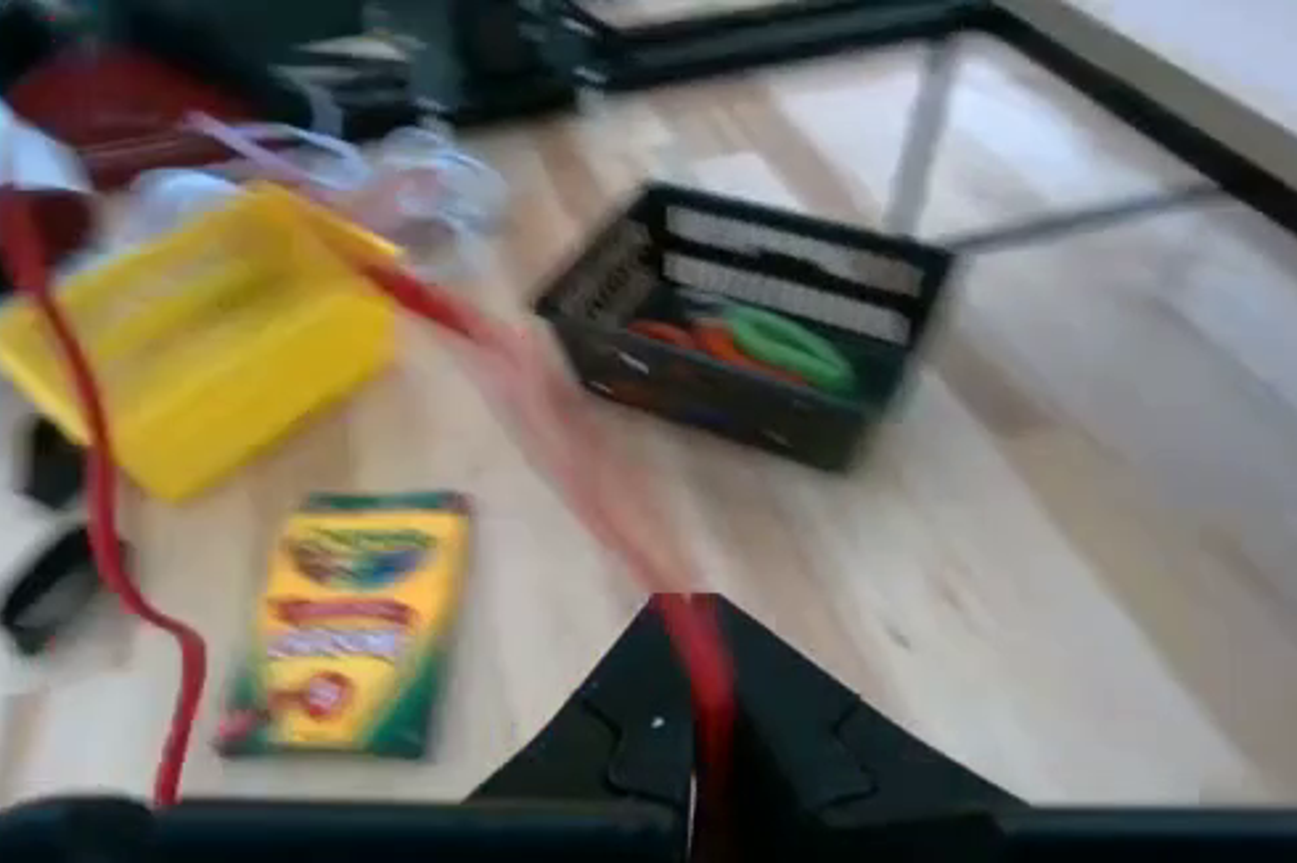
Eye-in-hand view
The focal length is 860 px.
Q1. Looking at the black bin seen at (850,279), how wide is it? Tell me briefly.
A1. Maybe 158 mm.

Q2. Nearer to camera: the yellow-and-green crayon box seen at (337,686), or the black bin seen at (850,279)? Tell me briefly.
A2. The yellow-and-green crayon box, it seems.

